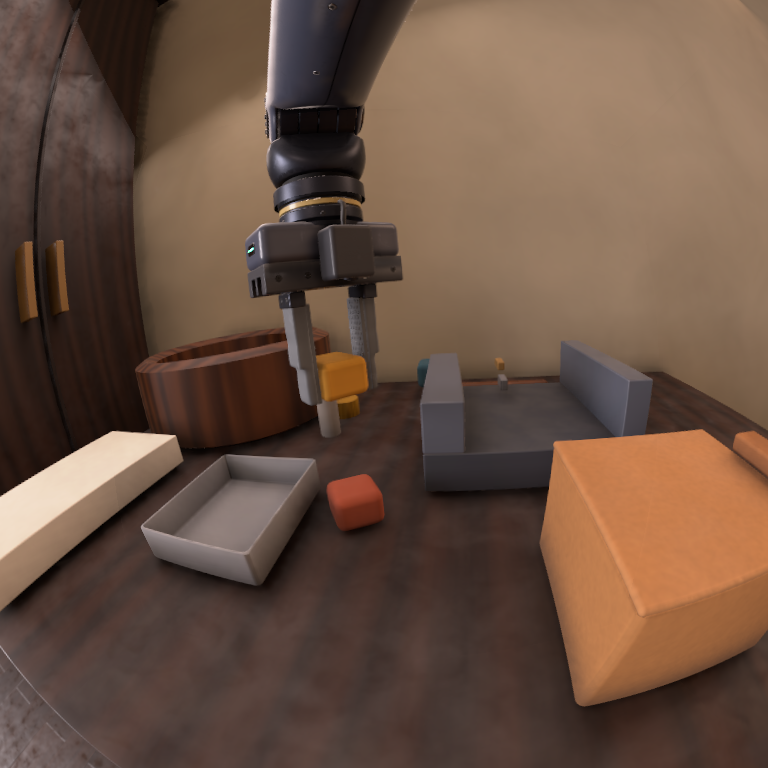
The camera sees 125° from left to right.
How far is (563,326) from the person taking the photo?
66.4 centimetres

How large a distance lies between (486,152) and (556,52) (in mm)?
357

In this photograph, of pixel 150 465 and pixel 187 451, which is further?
pixel 187 451

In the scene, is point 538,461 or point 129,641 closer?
point 129,641

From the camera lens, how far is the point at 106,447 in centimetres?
38.0

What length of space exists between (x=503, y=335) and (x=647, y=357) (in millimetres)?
359

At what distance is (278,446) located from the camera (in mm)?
484

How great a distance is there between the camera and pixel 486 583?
0.22 m

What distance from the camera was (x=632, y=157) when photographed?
1.707 feet

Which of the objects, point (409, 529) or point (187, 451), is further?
point (187, 451)

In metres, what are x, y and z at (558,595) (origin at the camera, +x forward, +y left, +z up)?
(0.179, -0.113, -0.137)

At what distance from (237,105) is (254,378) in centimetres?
72.8

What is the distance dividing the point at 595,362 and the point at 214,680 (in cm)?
45.3

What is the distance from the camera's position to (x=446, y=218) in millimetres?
646

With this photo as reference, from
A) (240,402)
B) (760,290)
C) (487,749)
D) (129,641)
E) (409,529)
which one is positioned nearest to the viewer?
(487,749)

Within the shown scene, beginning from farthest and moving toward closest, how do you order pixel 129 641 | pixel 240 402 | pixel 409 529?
pixel 240 402
pixel 409 529
pixel 129 641

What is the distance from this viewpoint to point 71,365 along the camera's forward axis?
555mm

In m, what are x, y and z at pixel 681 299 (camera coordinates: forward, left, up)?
(0.586, -0.685, 0.195)

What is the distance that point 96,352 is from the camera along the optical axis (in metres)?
0.63

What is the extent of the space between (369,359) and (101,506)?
1.088ft

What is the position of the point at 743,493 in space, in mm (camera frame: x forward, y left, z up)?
(117, -205, -62)

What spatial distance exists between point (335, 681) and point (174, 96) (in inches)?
48.89

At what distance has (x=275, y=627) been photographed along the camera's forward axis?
190 millimetres
